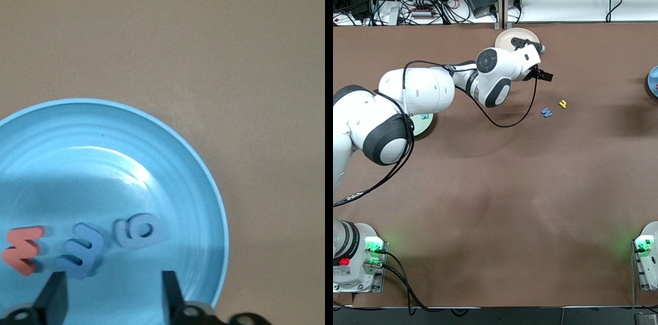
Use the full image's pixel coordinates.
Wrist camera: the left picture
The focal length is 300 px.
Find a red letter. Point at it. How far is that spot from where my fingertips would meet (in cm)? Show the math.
Where the fingertips would meet: at (113, 284), depth ≈ 16.4 cm
Red letter: at (22, 250), depth ≈ 20.8 cm
Forward = object depth − fingertip depth = 20.8 − 16.4 = 4.4 cm
Right of the fingertips ≈ -6.6 cm
Down from the fingertips ≈ -0.8 cm
Straight-line distance = √(forward² + right² + down²) = √(4.4² + (-6.6)² + (-0.8)²) = 8.0 cm
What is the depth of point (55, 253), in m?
0.214
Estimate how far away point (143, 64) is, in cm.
22.2
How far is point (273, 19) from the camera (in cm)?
22.9
